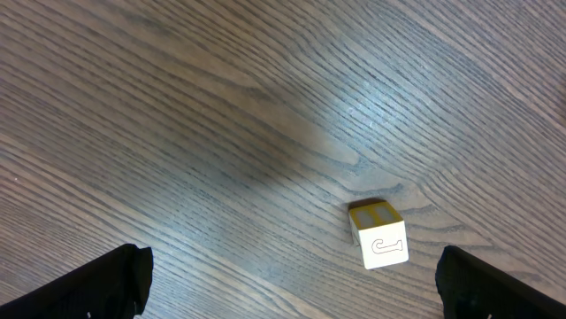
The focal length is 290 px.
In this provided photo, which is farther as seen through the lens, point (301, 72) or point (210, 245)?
point (210, 245)

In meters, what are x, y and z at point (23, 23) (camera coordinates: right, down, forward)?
(-0.157, -0.082, 0.171)

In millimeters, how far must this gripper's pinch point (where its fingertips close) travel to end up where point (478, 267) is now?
56

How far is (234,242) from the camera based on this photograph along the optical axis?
21.6cm

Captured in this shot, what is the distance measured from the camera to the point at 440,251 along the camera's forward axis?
0.221 meters

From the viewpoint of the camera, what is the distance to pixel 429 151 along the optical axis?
0.650 feet

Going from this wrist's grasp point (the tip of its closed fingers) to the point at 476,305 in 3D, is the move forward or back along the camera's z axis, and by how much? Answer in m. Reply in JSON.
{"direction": "back", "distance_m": 0.024}

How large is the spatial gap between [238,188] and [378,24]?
139mm

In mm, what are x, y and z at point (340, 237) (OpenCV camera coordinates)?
(42, 58, 216)

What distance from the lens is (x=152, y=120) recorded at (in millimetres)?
189

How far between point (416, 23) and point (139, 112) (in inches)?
7.26

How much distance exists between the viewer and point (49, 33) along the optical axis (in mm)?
173

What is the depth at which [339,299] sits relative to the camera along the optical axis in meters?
0.232

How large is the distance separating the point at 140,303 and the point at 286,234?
12.8cm

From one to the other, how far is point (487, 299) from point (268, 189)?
15.0 centimetres

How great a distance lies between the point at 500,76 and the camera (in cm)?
18.4

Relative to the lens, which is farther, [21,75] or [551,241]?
[551,241]

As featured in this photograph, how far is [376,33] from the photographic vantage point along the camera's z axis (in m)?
0.176

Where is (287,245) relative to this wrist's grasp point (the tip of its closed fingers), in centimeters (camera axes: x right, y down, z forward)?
(0.4, 3.1, 12.2)

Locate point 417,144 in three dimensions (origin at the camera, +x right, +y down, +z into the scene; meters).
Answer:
(0.092, -0.010, 0.197)

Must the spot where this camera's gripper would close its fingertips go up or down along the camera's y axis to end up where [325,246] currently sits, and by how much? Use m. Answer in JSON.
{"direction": "down", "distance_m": 0.032}

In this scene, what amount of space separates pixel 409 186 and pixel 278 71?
12.2 centimetres

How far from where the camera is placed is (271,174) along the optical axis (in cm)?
20.1

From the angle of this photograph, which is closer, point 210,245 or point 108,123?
point 108,123

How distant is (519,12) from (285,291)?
24.7cm
